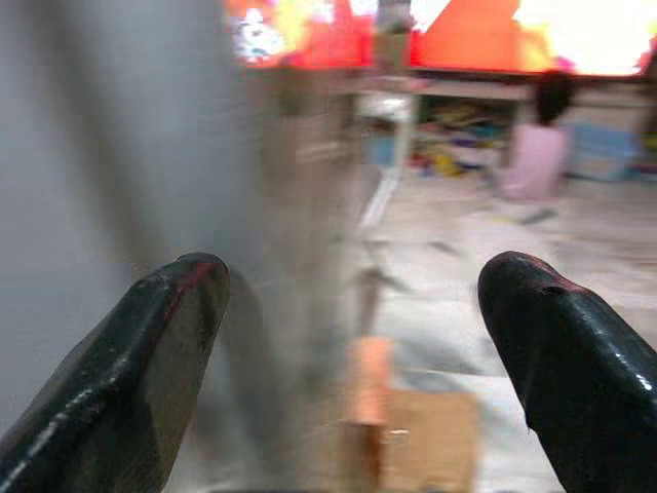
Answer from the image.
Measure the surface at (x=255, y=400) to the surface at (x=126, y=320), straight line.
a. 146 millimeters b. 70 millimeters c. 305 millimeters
b.
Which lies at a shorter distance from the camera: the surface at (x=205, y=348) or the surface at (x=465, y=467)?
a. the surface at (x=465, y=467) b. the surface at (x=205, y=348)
b.
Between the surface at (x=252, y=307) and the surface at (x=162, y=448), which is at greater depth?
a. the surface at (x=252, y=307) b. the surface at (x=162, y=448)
a.
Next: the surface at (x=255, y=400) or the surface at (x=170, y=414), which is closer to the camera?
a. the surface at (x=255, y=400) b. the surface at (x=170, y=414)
b.
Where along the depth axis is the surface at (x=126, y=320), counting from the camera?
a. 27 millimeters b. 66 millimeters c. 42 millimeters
b.
